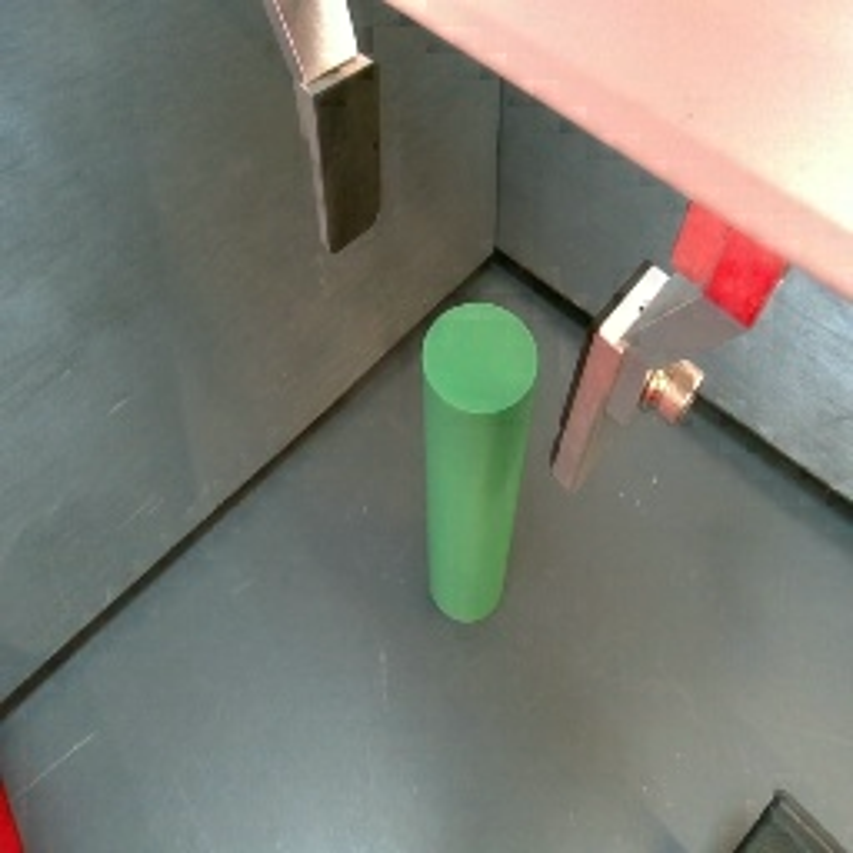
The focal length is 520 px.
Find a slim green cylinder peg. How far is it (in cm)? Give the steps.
Position in the image: (481, 361)
Edge pixels: (428, 463), (521, 463)
Size in the image = 521 - 428 = 93 px
Real size: about 2.8 cm
Distance from the camera = focal length * real size / size in the image = 520 * 2.8 / 93 = 15.7 cm
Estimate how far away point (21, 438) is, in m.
0.198
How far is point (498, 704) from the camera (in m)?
0.198
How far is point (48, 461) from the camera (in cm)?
20.3
